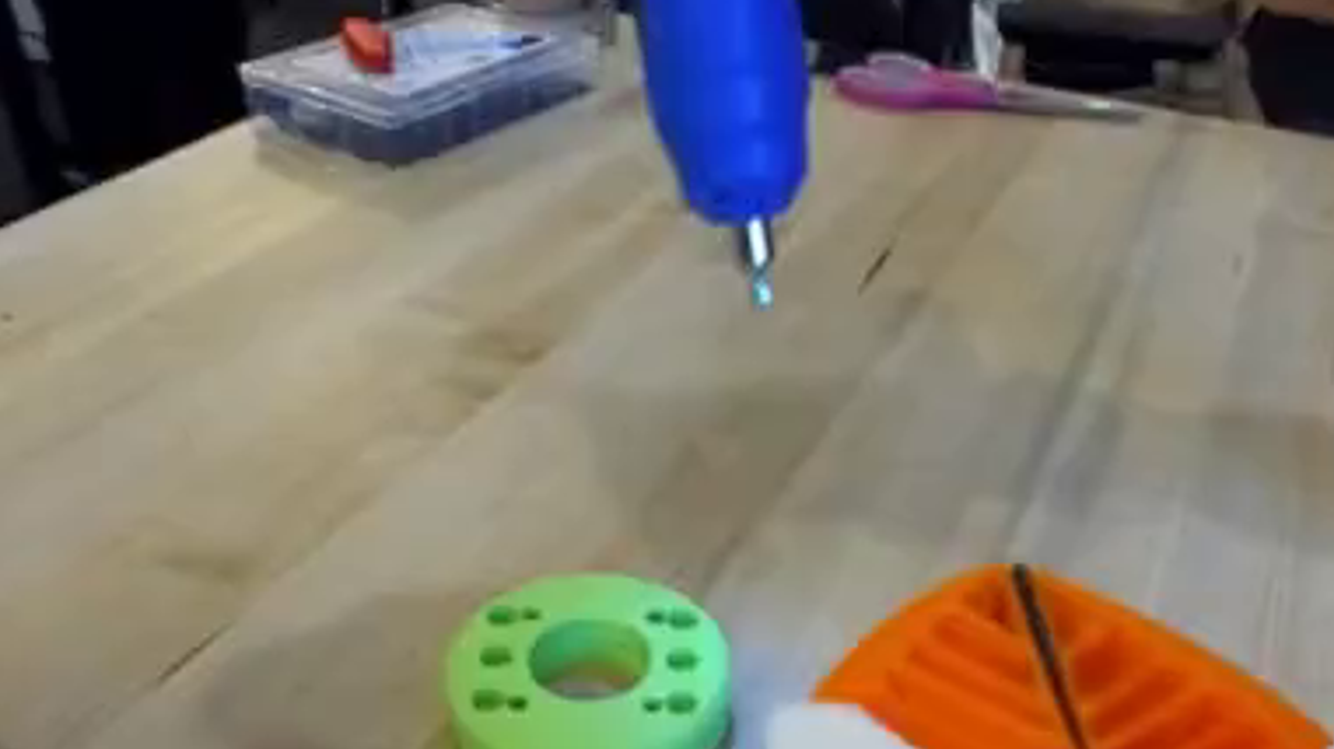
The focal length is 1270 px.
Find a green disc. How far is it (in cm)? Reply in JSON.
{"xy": [589, 677], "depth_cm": 41.2}
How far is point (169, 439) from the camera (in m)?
0.516
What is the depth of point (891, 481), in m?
0.515
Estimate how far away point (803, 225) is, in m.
0.709
